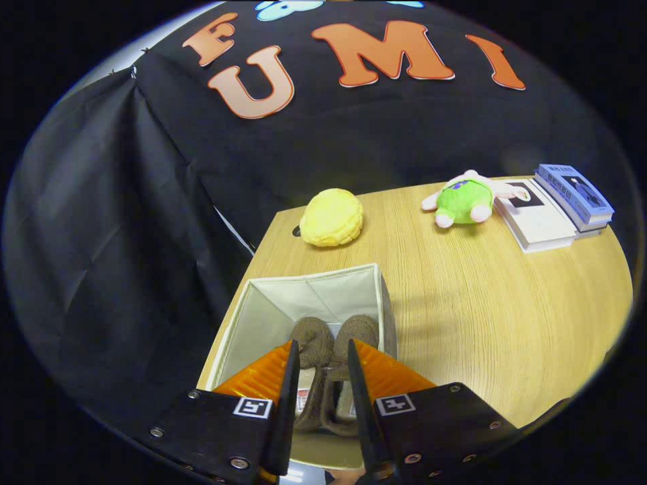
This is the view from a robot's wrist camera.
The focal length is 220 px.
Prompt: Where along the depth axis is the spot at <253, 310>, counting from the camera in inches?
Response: 10.8 inches

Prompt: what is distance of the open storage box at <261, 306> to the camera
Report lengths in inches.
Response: 11.4 inches

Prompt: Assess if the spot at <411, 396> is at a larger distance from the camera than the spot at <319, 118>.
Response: no

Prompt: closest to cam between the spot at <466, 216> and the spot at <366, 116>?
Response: the spot at <466, 216>

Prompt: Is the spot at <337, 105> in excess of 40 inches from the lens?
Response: no

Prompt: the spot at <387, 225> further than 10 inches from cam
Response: yes

